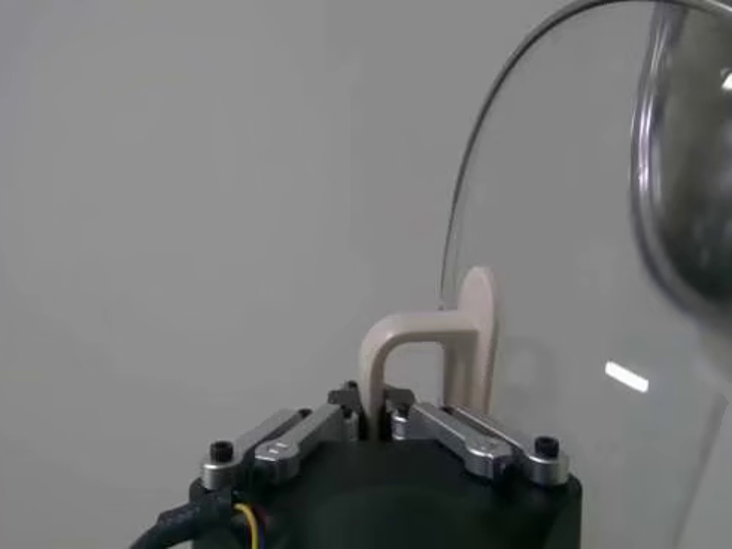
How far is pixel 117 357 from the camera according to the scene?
645 millimetres

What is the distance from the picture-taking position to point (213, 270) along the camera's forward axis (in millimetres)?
602

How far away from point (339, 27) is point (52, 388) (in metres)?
0.615

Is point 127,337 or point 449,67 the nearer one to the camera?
point 449,67

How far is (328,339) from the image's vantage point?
1.968ft

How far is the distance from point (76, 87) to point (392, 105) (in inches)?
15.08

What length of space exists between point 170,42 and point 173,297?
0.992 feet

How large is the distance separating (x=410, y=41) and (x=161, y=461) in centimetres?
63.2

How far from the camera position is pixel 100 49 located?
0.559 m

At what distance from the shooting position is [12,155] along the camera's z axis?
0.603m

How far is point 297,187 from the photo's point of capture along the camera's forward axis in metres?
0.563

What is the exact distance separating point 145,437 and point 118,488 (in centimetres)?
10.4

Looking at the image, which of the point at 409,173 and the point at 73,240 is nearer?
the point at 409,173

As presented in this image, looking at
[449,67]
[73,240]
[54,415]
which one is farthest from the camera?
[54,415]

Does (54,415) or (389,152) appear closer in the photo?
(389,152)

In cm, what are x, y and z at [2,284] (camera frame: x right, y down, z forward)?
(-50.1, 1.3, 64.5)

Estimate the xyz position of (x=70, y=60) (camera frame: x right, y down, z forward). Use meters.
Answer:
(-0.353, -0.255, 0.565)

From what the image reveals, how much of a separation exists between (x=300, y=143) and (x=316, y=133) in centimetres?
2.2

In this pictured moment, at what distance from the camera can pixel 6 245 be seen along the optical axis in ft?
2.067

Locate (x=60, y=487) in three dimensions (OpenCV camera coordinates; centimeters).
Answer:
(-46.3, 32.1, 71.0)

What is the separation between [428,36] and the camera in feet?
1.661

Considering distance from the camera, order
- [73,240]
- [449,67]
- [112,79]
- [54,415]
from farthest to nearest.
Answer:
[54,415] > [73,240] > [112,79] > [449,67]

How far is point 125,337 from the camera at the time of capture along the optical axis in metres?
0.638
